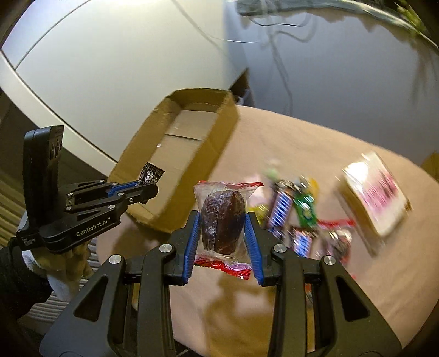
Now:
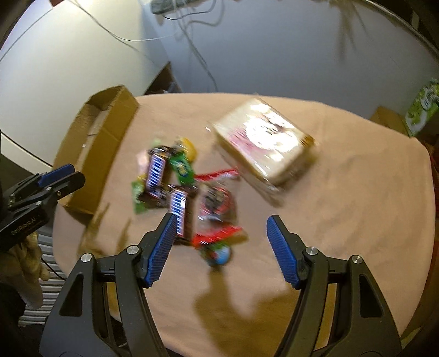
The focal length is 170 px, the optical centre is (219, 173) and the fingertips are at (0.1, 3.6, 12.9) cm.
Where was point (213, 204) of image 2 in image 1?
[338, 253]
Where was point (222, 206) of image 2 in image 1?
[345, 256]
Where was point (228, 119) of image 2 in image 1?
[357, 171]
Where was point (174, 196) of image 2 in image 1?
[299, 240]
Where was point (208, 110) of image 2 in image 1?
[326, 148]
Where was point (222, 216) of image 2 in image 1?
[343, 265]
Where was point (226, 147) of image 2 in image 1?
[350, 198]
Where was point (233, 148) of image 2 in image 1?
[361, 204]
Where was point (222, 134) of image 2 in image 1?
[353, 188]
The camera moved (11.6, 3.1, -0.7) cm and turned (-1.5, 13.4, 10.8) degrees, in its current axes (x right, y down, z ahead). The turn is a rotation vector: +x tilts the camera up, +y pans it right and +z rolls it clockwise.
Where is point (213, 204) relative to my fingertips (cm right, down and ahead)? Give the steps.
Match in image 1: (338, 253)
Lens distortion: too large to triangulate
Depth by eye ~ 17.4 cm
Right of the camera = (x - centre x) * depth / focal length = (213 - 219) * 17.4 / 170 = -0.6 cm
Down from the camera = (y - centre y) * depth / focal length = (204 - 173) * 17.4 / 170 = 3.2 cm
Offset = (right, down, depth) - fingertips = (-0.6, 3.2, 17.4) - (0.1, 3.6, 12.9) = (-0.7, -0.4, 4.5) cm
Would the fingertips close on that exact spot? no
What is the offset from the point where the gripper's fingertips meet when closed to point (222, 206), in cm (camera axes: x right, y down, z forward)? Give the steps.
Match in image 1: (345, 256)
Lens distortion: too large to triangulate
Depth by eye ~ 17.1 cm
Right of the camera = (x - centre x) * depth / focal length = (222 - 219) * 17.1 / 170 = 0.3 cm
Down from the camera = (y - centre y) * depth / focal length = (206 - 173) * 17.1 / 170 = 3.3 cm
Offset = (right, down, depth) - fingertips = (0.3, 3.3, 17.1) - (0.1, 3.6, 12.9) = (0.2, -0.3, 4.2) cm
Would the fingertips close on that exact spot? no
